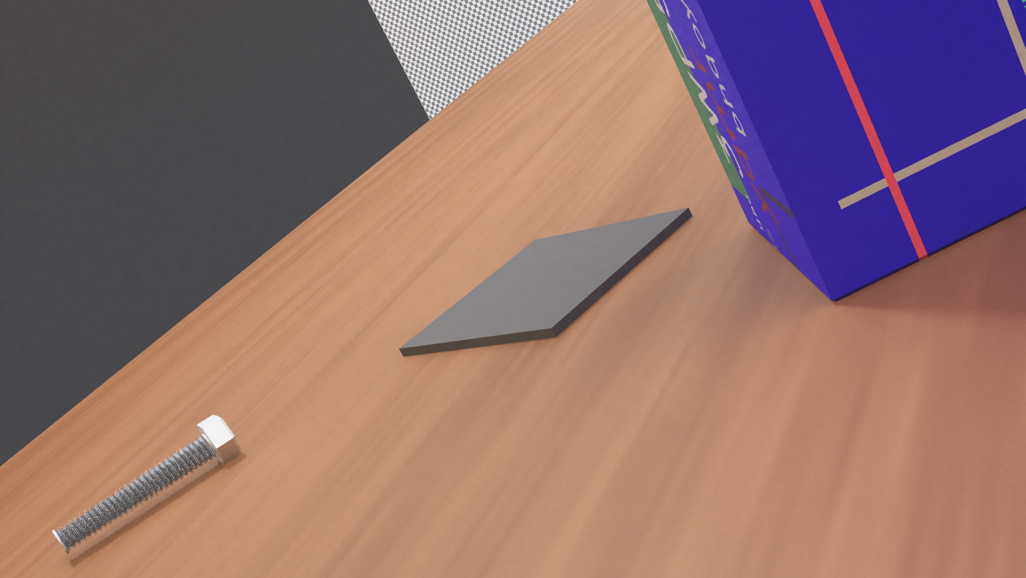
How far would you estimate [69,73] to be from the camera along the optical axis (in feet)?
2.429

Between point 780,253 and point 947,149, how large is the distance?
0.045 meters

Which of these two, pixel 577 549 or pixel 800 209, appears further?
pixel 800 209

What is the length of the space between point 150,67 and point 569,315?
23.52 inches

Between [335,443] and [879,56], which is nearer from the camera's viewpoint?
[879,56]

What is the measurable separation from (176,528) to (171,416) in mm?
89

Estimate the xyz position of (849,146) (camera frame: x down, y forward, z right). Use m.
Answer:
(-0.022, 0.202, 0.051)

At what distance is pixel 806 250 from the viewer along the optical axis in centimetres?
20.8

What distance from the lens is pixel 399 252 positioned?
0.396m

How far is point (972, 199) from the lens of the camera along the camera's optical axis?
205mm

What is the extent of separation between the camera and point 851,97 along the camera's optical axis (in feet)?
0.655

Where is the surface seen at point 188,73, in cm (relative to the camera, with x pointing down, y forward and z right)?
(-13.3, 82.2, -20.0)

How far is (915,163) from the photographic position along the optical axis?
20.3 cm

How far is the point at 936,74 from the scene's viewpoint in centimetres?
19.9

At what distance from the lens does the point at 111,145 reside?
2.466 ft

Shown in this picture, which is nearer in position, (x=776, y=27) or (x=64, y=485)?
(x=776, y=27)
